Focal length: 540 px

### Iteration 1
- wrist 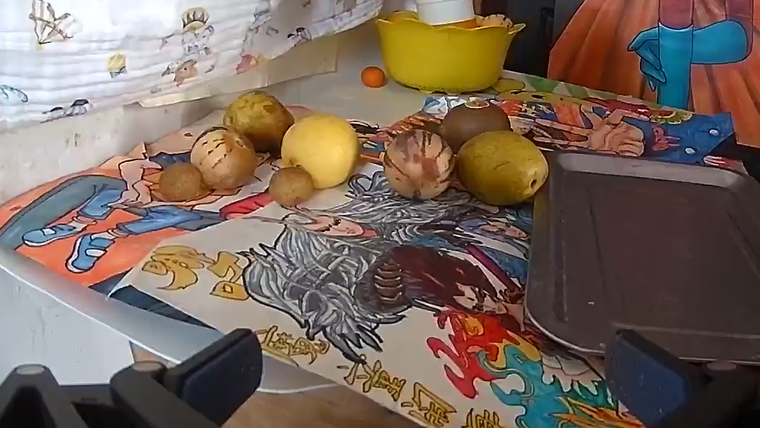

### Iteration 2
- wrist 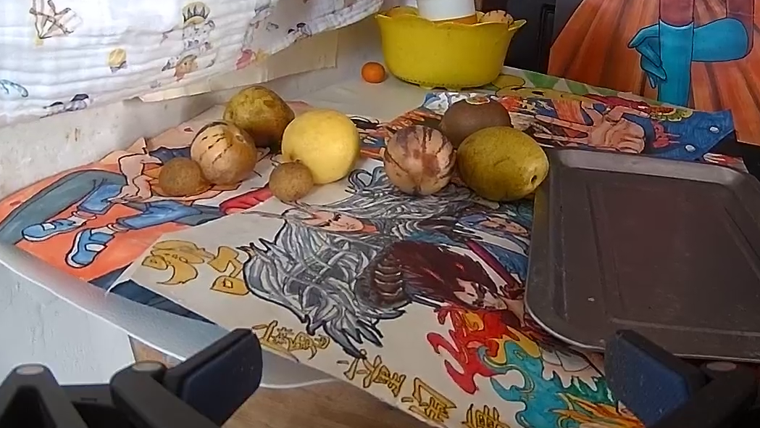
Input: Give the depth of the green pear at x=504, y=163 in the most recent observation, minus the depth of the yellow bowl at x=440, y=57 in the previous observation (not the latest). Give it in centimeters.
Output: -32.7 cm.
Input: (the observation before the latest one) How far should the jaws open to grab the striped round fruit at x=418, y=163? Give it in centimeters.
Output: Approximately 5.0 cm.
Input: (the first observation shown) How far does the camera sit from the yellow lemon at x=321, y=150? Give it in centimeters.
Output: Approximately 37.1 cm.
